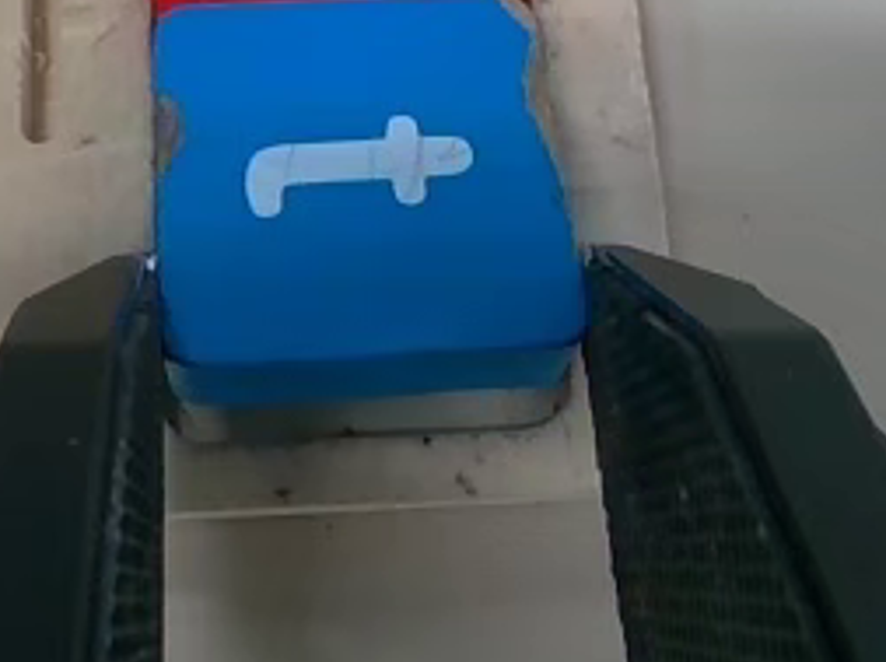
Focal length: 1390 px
(1) Tell me how wide the blue block seen at <362, 201> is. Answer in cm.
Solution: 2.8
